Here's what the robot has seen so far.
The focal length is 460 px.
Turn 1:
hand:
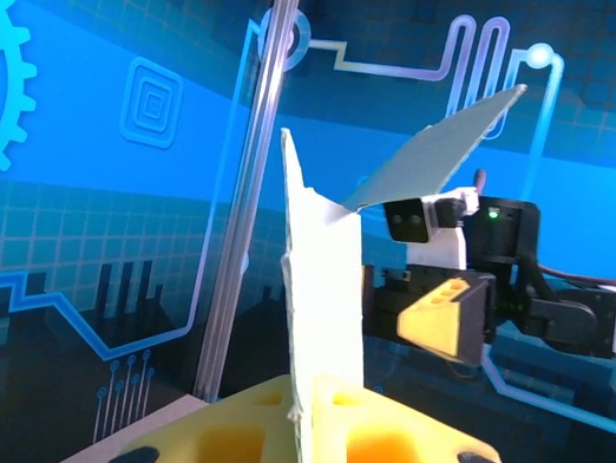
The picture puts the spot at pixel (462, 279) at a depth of 32.7 cm.
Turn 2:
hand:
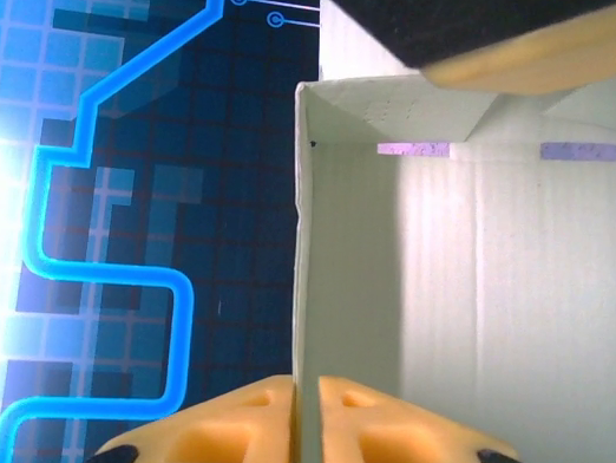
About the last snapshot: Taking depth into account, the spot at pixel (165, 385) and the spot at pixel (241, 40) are 33.6 cm apart.
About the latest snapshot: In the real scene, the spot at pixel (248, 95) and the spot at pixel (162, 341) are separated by 24.7 cm, point to point.
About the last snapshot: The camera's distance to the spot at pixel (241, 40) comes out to 45.7 cm.
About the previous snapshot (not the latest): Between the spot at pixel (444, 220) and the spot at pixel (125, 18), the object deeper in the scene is the spot at pixel (125, 18).
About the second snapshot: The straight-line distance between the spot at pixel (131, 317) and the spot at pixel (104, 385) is 6.2 cm.
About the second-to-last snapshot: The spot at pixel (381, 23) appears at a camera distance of 83.6 cm.
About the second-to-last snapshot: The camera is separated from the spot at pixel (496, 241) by 40.8 cm.
